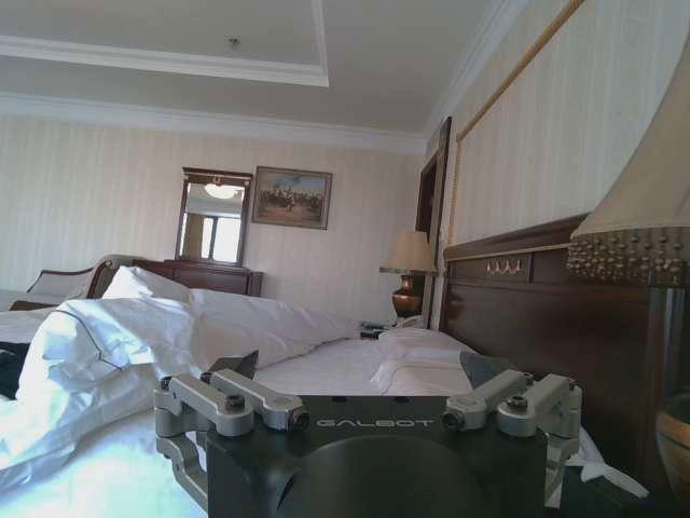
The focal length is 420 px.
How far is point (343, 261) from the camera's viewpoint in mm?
4391

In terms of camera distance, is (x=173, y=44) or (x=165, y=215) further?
(x=165, y=215)

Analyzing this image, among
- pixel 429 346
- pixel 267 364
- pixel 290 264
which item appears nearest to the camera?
pixel 267 364

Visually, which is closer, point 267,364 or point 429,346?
point 267,364

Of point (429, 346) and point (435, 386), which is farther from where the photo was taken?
point (429, 346)

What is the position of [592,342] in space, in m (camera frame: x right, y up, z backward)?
(0.627, -0.200, -1.047)

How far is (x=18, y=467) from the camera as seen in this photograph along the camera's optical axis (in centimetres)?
74.9

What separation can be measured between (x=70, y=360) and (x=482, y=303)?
160.3cm

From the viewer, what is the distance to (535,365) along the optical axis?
1.340 meters

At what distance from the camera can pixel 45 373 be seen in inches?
30.38

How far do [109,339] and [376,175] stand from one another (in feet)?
12.269

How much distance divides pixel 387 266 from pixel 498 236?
1.346 m

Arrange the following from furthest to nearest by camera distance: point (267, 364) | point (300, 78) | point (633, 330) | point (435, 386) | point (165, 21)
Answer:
1. point (300, 78)
2. point (165, 21)
3. point (267, 364)
4. point (435, 386)
5. point (633, 330)

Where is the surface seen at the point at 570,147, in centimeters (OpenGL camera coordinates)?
(73.5, 36.7, -134.3)

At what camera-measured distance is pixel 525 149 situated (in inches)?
67.69

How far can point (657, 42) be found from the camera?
1.007 m

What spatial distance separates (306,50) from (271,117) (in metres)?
1.272

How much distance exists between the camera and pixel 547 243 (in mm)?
1339

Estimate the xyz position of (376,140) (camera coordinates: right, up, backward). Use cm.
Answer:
(37.7, 126.7, -441.6)

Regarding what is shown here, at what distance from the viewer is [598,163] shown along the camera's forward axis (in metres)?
1.179

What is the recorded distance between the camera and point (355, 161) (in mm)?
4414

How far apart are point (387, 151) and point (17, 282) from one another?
410.9cm

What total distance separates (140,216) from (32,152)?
1.348 metres
